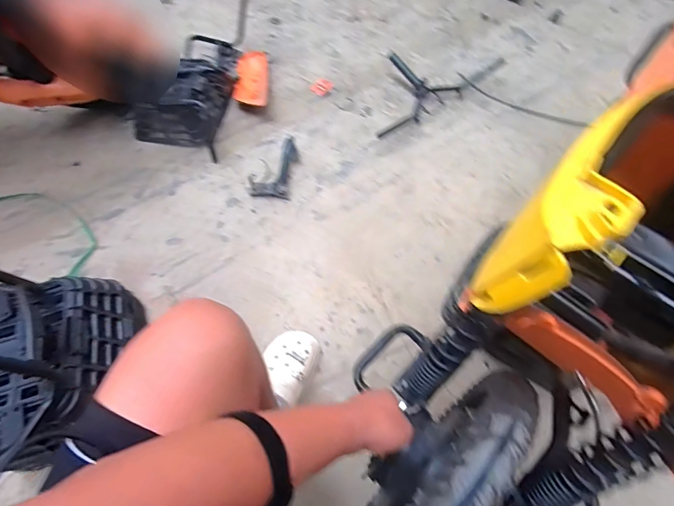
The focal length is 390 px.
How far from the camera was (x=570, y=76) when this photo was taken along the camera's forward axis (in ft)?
4.771

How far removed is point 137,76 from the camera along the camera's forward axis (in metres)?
1.201

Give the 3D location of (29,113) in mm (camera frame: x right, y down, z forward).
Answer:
(-1035, -470, 1239)

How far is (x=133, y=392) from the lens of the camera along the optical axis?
1.117 feet

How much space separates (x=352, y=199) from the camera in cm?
111.0

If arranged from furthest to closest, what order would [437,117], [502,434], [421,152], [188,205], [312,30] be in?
[312,30], [437,117], [421,152], [188,205], [502,434]

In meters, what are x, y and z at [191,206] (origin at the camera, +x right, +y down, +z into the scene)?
(-0.414, -0.133, 1.072)

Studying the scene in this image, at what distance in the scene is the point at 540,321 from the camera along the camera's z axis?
401 mm

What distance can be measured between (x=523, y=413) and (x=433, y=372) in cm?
11.0

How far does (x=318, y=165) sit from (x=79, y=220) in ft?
2.272

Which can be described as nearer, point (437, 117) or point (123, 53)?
point (123, 53)

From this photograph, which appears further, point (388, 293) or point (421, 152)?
point (421, 152)

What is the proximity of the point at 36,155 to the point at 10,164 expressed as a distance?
0.072 metres

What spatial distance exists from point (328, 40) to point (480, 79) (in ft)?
2.042

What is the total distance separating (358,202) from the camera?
110.8 cm

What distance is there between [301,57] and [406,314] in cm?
110.3

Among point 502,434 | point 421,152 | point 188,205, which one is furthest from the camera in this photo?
point 421,152

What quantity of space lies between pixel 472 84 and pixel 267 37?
83.4 centimetres

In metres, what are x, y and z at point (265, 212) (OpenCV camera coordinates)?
(-0.204, -0.115, 1.079)

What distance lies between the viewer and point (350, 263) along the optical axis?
1.021 meters

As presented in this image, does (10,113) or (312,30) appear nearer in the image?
(10,113)

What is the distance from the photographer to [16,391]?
0.623m

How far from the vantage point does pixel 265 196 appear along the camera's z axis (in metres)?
1.107
